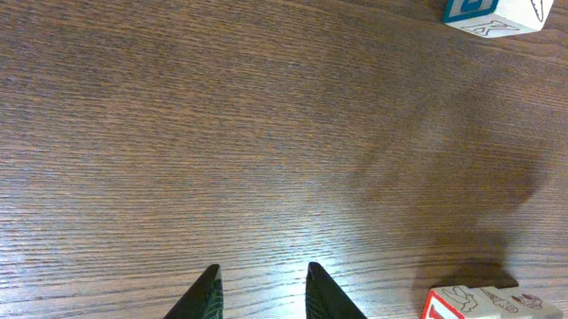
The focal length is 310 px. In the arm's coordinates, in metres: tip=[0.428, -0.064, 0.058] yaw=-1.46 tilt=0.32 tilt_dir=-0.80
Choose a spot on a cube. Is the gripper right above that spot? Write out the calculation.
Cube: at (488, 18)
Going straight down, the gripper lands at: (231, 203)
Error right in the image ≈ 0.115 m
Error up in the image ≈ 0.090 m
Image right, in the arm's axes = (cos(yaw), sin(yaw)) = (cos(-1.46), sin(-1.46)) = (0.111, -0.994)
Image up, in the arm's axes = (-sin(yaw), cos(yaw)) = (0.994, 0.111)
Move = error right × image right + error up × image up = 0.115 × (0.111, -0.994) + 0.090 × (0.994, 0.111) = (0.102, -0.104) m
Goal = tip + move = (0.428, -0.064) + (0.102, -0.104) = (0.530, -0.168) m
Length of the move = √(0.102² + (-0.104)²) = 0.146 m
Lined up (within 0.02 m)? 0.146 ≥ 0.02, so no
